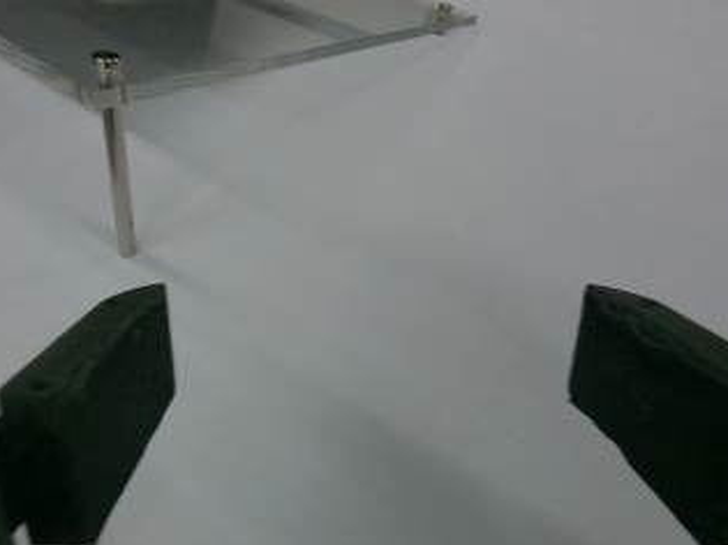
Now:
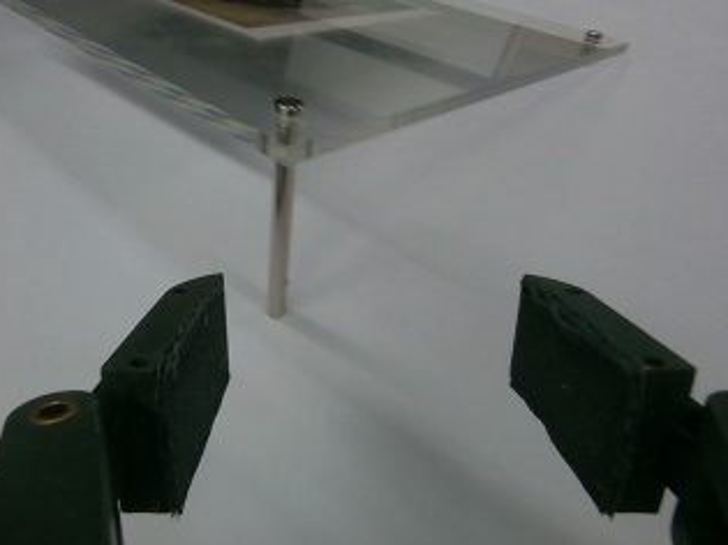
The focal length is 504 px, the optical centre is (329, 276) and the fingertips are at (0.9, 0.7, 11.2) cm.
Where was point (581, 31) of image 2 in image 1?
[433, 3]
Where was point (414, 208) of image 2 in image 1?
[262, 158]
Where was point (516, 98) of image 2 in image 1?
[370, 61]
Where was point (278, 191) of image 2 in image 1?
[109, 135]
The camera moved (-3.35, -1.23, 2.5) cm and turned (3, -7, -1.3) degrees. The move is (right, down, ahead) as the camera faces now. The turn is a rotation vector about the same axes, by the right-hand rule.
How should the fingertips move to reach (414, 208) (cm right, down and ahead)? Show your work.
Match in image 1: (262, 158)
Lens distortion: small
Corrected for the turn = (262, 158) rotated by (-3, 7, 1.3) degrees = (327, 186)
Disparity in x = 327 - 414 = -87 px
Pixels from centre = 327 - 329 = -2 px
Depth = (focal length · move right - pixels from centre · move ahead) / disparity = (504 · (-3.35) - (-2) · 2.5) / (-87) = (-1688.4 - (-5)) / (-87) = -1683.4 / (-87) = 19.3 cm
Right of the camera = (x - centre x) · depth / focal length = (414 - 329) · 19.3 / 504 = 3.3 cm
Down from the camera = (y - centre y) · depth / focal length = (208 - 276) · 19.3 / 504 = -2.6 cm
Offset = (right, down, depth) - fingertips = (3.3, -2.6, 19.3) - (0.9, 0.7, 11.2) = (2.4, -3.3, 8.1) cm
Is that point where the fingertips would close? no
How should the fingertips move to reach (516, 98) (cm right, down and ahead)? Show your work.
Match in image 1: (370, 61)
Lens distortion: small
Corrected for the turn = (370, 61) rotated by (-3, 7, 1.3) degrees = (436, 90)
Disparity in x = 436 - 516 = -80 px
Pixels from centre = 436 - 329 = 107 px
Depth = (focal length · move right - pixels from centre · move ahead) / disparity = (504 · (-3.35) - 107 · 2.5) / (-80) = (-1688.4 - 267.5) / (-80) = -1955.9 / (-80) = 24.4 cm
Right of the camera = (x - centre x) · depth / focal length = (516 - 329) · 24.4 / 504 = 9.1 cm
Down from the camera = (y - centre y) · depth / focal length = (98 - 276) · 24.4 / 504 = -8.6 cm
Offset = (right, down, depth) - fingertips = (9.1, -8.6, 24.4) - (0.9, 0.7, 11.2) = (8.2, -9.3, 13.2) cm
Is that point where the fingertips would close? no
